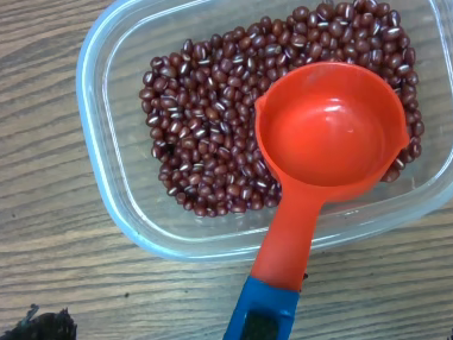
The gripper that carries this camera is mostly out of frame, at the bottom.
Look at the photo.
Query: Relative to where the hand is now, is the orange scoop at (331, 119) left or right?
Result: From what I can see, right.
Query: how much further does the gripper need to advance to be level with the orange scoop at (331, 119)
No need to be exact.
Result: Approx. 11 cm.
